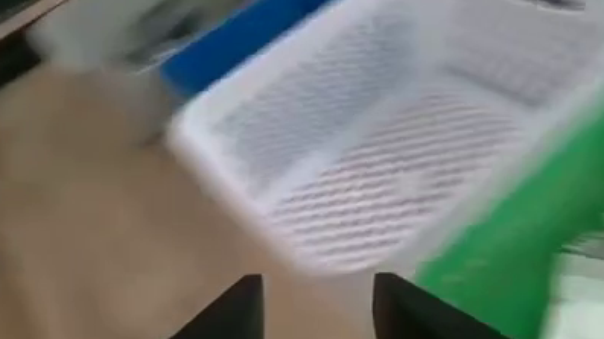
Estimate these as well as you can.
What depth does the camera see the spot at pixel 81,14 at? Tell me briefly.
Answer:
Somewhere near 439 mm.
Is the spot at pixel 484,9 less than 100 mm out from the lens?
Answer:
no
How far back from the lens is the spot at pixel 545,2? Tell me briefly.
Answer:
Approximately 267 mm.
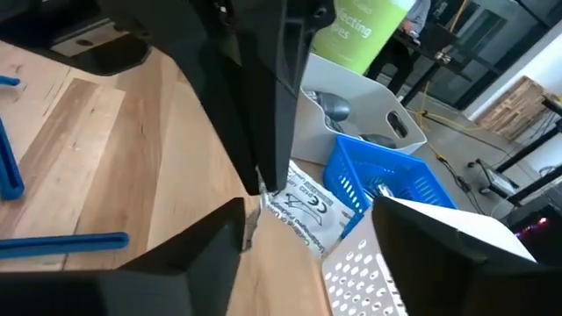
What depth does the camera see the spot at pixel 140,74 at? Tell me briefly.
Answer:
Somewhere near 319 mm.
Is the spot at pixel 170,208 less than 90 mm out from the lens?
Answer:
no
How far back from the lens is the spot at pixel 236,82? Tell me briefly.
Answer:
Approximately 99 mm.
